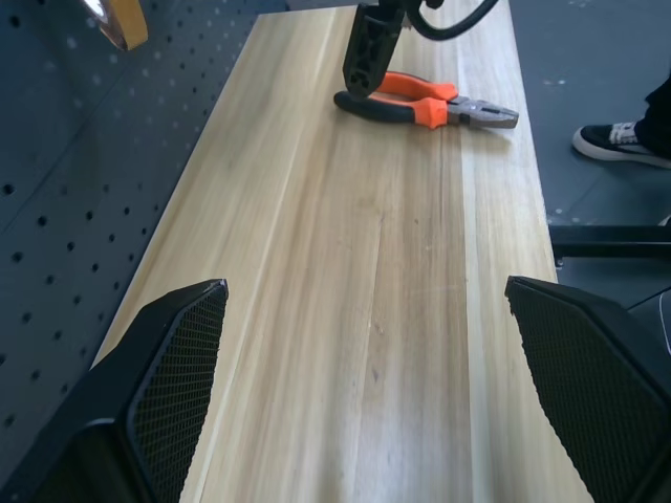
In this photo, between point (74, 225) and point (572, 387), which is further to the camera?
point (74, 225)

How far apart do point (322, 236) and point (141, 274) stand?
126 mm

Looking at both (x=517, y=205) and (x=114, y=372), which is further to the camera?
(x=517, y=205)

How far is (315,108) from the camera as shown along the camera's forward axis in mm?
355

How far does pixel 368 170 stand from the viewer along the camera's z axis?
303mm

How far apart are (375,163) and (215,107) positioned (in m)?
0.17

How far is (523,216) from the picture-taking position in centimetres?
26.8

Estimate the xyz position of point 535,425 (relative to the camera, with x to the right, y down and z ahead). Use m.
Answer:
(0.098, 0.084, 0.198)

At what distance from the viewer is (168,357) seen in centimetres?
6.8

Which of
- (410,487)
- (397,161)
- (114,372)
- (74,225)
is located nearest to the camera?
(114,372)

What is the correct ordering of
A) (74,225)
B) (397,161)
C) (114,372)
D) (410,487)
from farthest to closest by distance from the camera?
(397,161) → (74,225) → (410,487) → (114,372)

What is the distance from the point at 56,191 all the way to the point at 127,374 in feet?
0.70

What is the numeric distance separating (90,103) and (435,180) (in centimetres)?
22.6

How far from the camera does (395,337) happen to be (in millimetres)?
228

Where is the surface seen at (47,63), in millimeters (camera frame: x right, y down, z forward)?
(-150, -101, 213)

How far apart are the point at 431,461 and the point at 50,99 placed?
26.9cm

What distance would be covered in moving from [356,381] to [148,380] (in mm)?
168

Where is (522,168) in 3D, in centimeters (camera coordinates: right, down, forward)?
(13.4, -6.1, 29.1)

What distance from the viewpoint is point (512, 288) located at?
4.07 inches

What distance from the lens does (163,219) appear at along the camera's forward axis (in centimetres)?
30.6

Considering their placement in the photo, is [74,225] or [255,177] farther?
[255,177]

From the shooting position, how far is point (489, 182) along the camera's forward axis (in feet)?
0.94

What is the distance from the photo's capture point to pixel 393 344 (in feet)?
0.74
